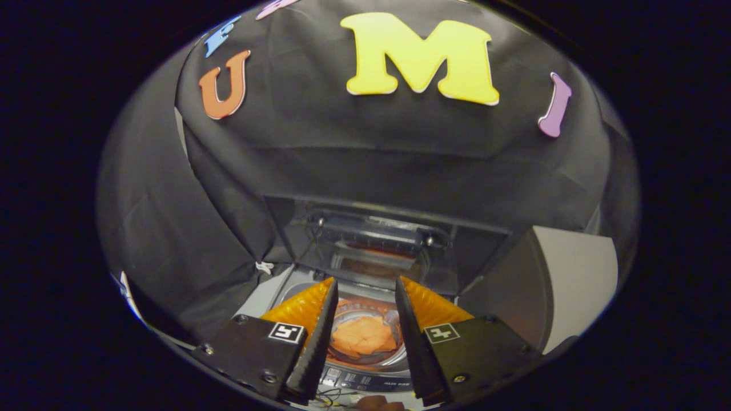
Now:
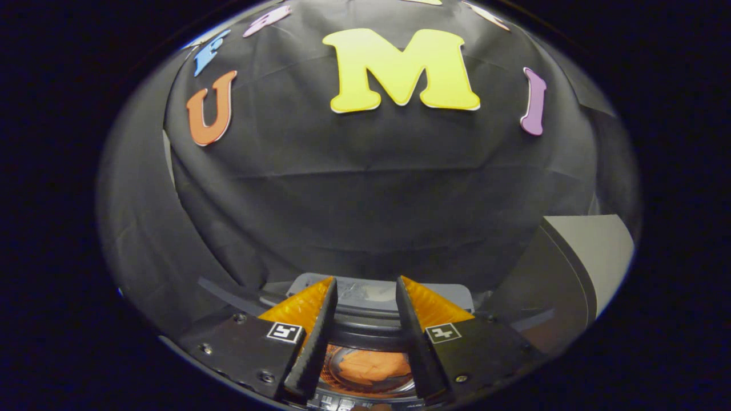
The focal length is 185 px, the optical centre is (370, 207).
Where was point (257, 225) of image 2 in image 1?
[269, 193]
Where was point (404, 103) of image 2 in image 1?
[421, 90]
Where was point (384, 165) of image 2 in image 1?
[395, 146]
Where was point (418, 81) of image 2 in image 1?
[437, 71]
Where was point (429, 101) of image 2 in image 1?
[446, 91]
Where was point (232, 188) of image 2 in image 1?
[245, 158]
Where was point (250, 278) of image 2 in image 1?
[258, 243]
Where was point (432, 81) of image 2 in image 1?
[452, 72]
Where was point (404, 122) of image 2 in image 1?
[420, 108]
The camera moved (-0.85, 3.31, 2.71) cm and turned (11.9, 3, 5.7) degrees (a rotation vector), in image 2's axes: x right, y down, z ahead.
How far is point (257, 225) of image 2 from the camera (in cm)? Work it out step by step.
In image 1: (269, 193)
Lens distortion: too large to triangulate
Depth ≈ 61.2 cm
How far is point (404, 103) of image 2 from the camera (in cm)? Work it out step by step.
In image 1: (421, 90)
Lens distortion: too large to triangulate
Depth ≈ 36.1 cm
